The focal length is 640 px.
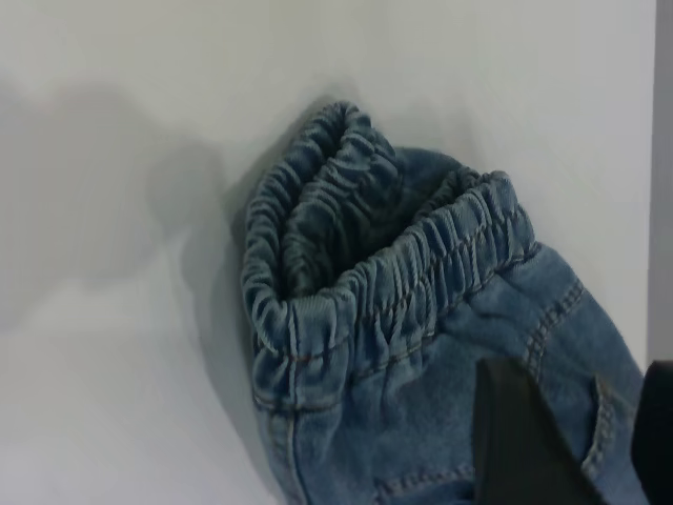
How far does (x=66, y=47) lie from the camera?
17.9 cm

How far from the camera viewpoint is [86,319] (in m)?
0.20

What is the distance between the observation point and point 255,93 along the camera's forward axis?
225 millimetres

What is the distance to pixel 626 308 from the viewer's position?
518 mm

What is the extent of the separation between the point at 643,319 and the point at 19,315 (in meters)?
0.50

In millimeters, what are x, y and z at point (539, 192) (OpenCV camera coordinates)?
(116, -40, 382)

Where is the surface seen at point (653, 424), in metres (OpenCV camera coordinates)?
(0.052, 0.028, 0.109)

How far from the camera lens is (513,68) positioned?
1.070ft

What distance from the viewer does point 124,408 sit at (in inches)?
8.74

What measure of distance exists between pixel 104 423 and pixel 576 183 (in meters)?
0.31

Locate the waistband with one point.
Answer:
(368,274)

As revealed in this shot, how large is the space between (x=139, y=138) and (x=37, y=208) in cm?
3.7

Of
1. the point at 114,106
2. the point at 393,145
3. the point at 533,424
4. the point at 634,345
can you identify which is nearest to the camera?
the point at 533,424

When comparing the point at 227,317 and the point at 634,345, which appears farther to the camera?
the point at 634,345

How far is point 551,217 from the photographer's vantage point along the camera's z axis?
0.40 m

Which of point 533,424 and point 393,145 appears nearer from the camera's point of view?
point 533,424

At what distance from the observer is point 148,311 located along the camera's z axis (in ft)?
0.72

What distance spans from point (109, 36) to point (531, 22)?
22.0 cm
